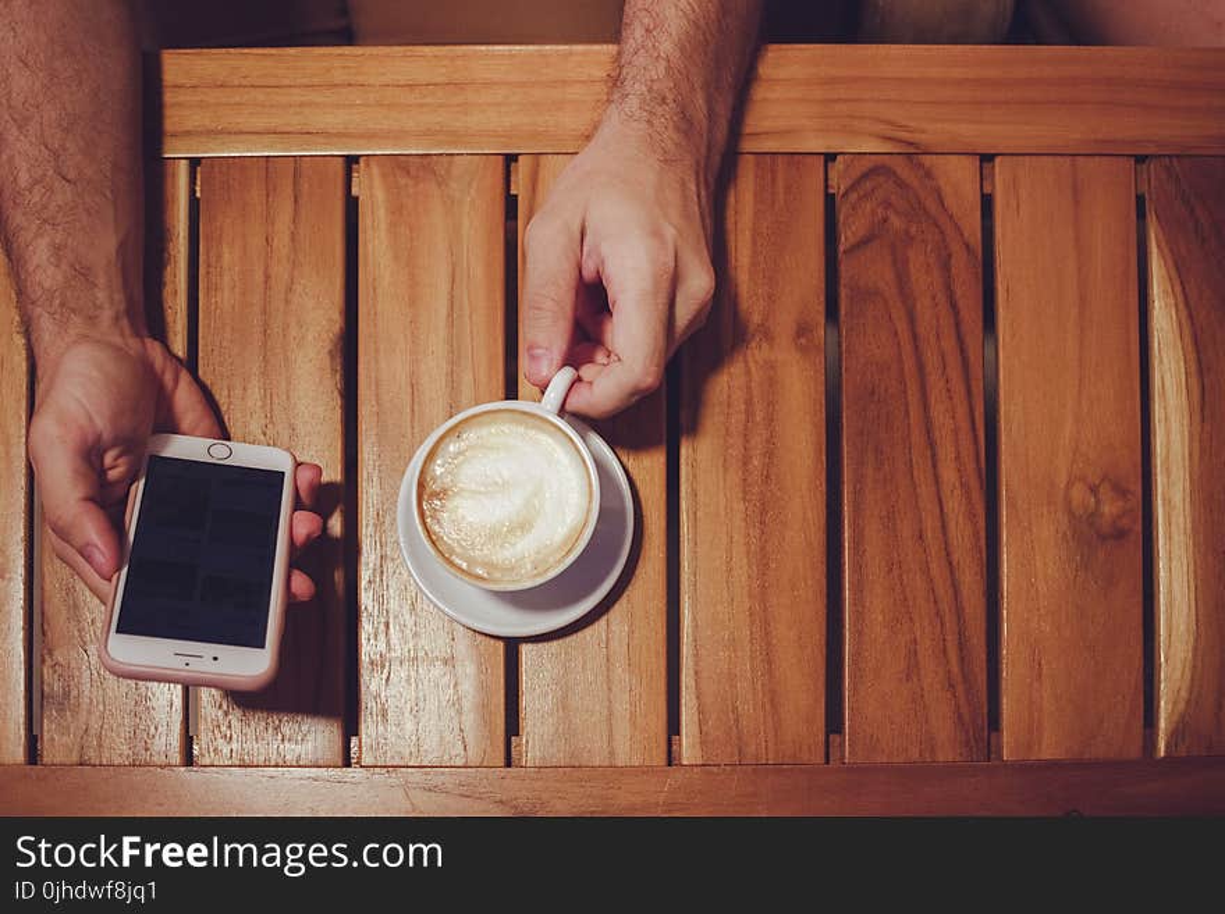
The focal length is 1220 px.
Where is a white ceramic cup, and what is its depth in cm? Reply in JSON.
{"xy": [561, 425], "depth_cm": 66.1}
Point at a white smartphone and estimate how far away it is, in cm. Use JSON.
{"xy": [202, 566], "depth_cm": 69.4}
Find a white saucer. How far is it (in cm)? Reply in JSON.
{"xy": [547, 594], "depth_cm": 70.6}
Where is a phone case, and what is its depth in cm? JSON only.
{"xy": [202, 674], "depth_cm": 67.2}
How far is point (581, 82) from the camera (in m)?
0.730
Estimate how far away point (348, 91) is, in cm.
73.3
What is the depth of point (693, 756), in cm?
71.6
